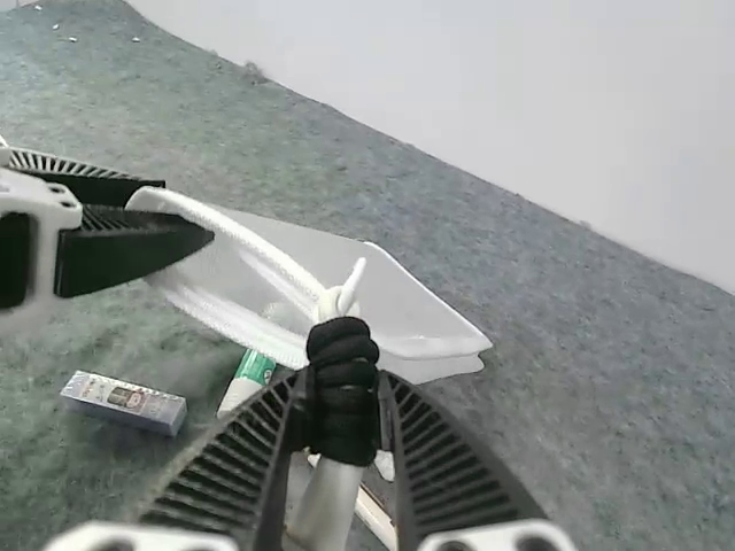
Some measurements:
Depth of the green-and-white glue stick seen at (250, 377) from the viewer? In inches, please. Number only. 11.8
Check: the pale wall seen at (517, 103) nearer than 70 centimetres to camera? Yes
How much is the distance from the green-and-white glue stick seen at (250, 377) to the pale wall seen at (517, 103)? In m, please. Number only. 0.375
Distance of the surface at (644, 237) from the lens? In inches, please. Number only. 20.5
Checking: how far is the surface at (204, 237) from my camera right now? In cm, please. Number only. 22.1
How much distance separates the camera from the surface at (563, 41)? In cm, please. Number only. 46.3
